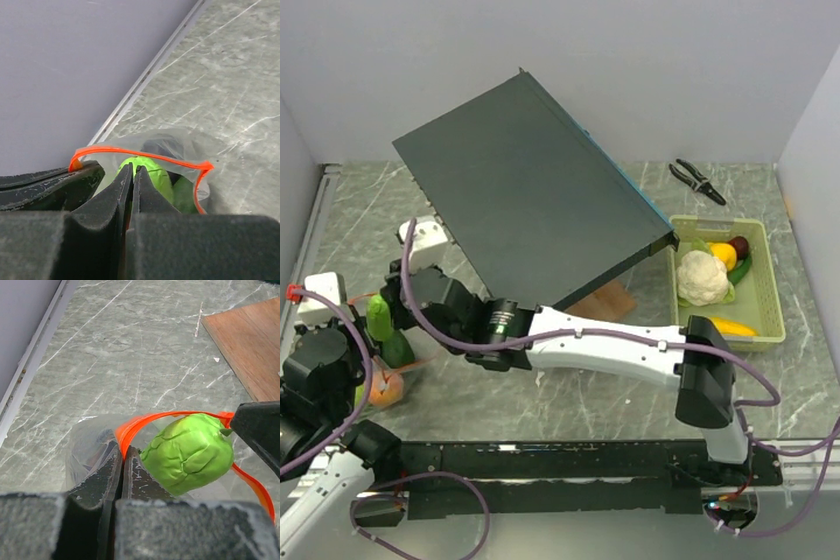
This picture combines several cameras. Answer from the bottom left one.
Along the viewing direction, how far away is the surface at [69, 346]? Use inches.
19.0 inches
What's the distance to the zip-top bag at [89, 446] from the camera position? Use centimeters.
39.5 centimeters
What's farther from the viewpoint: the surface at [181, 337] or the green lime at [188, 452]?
the surface at [181, 337]
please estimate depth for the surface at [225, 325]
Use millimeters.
503 millimeters
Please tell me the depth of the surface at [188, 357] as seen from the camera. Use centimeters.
48.0 centimeters
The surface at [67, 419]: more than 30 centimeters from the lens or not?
yes
